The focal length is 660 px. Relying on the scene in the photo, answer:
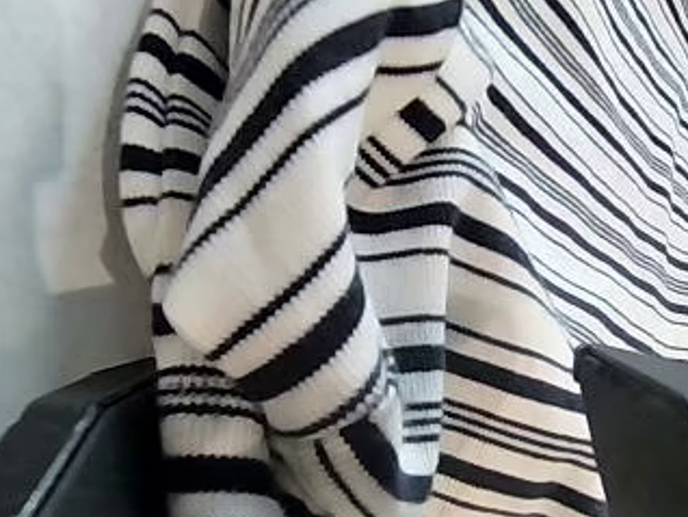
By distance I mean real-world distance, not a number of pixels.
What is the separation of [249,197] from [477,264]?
0.052 metres

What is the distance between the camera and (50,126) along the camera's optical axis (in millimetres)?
90

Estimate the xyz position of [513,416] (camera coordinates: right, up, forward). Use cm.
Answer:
(3.1, -2.9, 11.5)

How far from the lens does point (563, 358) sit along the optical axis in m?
0.116

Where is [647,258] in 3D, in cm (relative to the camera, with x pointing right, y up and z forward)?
(9.6, 0.0, 20.1)

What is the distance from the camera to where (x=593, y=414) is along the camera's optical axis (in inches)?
3.26

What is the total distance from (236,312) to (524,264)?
0.061 metres

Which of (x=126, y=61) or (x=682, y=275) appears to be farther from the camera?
(x=682, y=275)

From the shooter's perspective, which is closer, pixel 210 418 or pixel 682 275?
pixel 210 418

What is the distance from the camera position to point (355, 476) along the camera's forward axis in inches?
3.26

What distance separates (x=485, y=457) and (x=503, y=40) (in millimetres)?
92

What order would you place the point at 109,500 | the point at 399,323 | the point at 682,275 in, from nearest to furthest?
the point at 109,500
the point at 399,323
the point at 682,275

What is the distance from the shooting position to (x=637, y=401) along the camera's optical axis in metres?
0.073

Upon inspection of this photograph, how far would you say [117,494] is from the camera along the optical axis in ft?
0.233

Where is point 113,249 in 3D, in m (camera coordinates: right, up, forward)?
(-0.031, 0.001, 0.092)

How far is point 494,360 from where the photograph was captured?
0.374 feet

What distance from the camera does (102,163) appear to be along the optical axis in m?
0.093

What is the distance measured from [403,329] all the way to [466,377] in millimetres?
24

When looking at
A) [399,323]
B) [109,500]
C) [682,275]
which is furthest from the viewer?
[682,275]

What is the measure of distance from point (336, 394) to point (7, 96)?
0.180 feet

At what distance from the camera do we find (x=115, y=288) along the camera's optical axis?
0.299 ft

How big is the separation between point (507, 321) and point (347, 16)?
0.059 m
